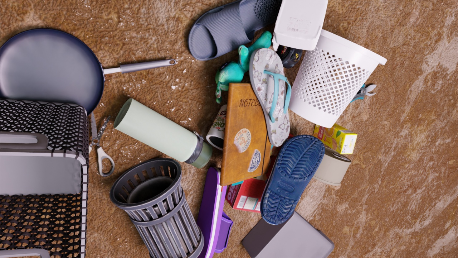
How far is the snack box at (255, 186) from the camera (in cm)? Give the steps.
Edge pixels: (272, 155), (256, 212)
Real span parallel to the image plane ≈ 16.2 cm
Apparent span = sqrt((272 - 256)^2 + (212 - 155)^2) = 59 px
Focal length ≈ 330 px
Distance from the camera = focal length * real span / apparent span = 330 * 16.2 / 59 = 90.6 cm
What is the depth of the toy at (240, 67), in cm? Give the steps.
Edge pixels: (270, 32), (215, 94)
Real span parallel to the image plane ≈ 18.8 cm
Apparent span = sqrt((270 - 215)^2 + (94 - 32)^2) = 83 px
Distance from the camera = focal length * real span / apparent span = 330 * 18.8 / 83 = 74.7 cm
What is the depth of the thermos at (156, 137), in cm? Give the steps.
Edge pixels: (119, 110), (210, 157)
Real span parallel to the image plane ≈ 23.8 cm
Apparent span = sqrt((210 - 119)^2 + (157 - 110)^2) = 102 px
Distance from the camera = focal length * real span / apparent span = 330 * 23.8 / 102 = 77.0 cm
